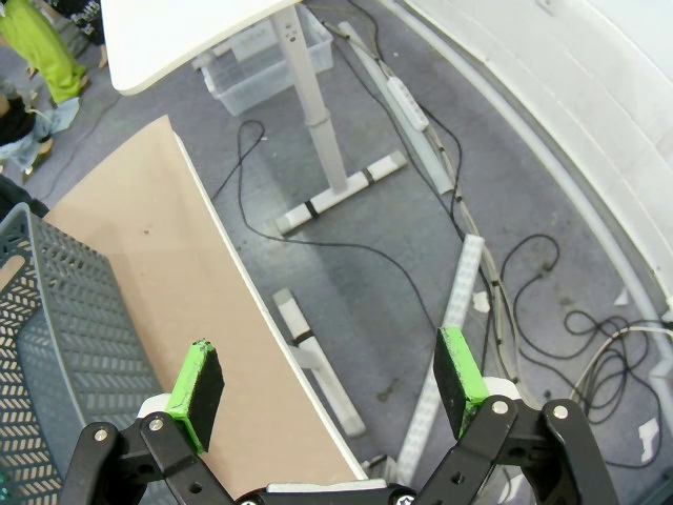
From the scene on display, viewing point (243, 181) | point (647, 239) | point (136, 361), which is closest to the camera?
point (136, 361)

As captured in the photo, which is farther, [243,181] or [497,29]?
[243,181]

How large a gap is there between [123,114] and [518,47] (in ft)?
5.934

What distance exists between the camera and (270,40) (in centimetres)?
156.2

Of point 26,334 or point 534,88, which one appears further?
point 534,88

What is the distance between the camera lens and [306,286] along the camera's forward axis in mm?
1263

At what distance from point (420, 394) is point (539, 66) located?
3.725ft

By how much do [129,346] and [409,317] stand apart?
0.971 meters

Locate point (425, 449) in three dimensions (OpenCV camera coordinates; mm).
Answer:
(268, 573, 1061)

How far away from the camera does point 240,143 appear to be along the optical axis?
146.5 centimetres

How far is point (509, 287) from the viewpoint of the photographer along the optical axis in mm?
1152

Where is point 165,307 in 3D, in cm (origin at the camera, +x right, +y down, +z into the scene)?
(-16.6, 4.4, 34.4)

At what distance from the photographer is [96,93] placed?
1759 millimetres

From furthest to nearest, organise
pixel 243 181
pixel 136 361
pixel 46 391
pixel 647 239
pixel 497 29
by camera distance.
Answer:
pixel 243 181, pixel 497 29, pixel 647 239, pixel 46 391, pixel 136 361

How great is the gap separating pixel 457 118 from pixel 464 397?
1.439m

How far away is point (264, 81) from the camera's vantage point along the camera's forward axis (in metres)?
1.413

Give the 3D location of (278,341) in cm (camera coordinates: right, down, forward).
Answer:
(-5.1, 6.7, 31.9)

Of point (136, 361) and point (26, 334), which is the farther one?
point (26, 334)

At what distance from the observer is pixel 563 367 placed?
104.9cm

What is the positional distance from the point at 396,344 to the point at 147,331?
3.032 ft

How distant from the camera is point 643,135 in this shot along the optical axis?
77.8 cm

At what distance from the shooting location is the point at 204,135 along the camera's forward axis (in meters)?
1.510

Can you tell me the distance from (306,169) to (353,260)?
0.392 meters
